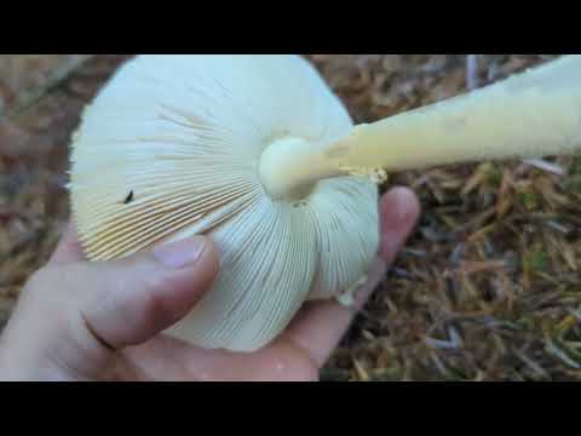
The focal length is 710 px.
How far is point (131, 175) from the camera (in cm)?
21.2
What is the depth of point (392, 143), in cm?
18.6
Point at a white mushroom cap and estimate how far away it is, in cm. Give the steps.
Location: (218, 187)
Endpoints: (104, 87), (349, 288)
Apparent size = sqrt((349 - 104)**2 + (288 - 87)**2) = 317 px
Physical size ~ 9.8 cm
Distance from the camera = focal length * physical size / apparent size = 710 * 9.8 / 317 = 21.9 cm
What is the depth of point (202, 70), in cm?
21.8
